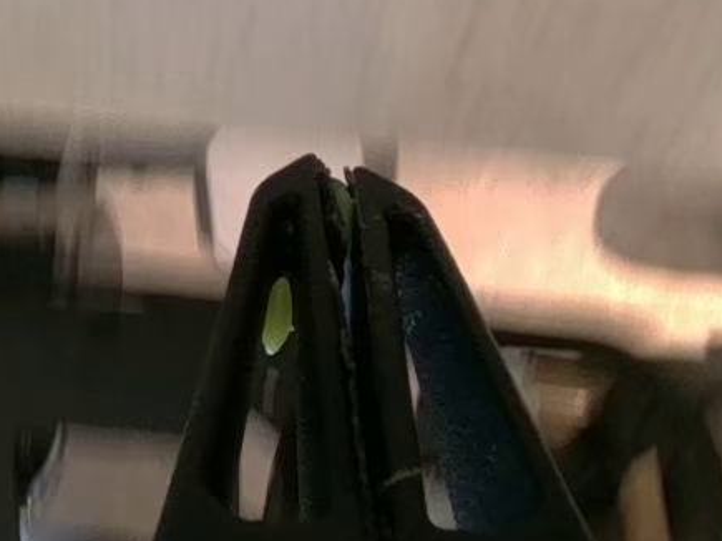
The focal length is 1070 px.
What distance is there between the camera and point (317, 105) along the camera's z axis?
0.878 feet

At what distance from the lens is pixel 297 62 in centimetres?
26.2

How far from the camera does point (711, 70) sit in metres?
0.256

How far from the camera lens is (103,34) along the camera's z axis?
0.870 feet

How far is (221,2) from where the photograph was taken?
259mm

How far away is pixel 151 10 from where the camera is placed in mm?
261

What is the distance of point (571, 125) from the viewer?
0.264m

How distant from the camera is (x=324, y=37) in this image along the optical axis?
0.259 metres
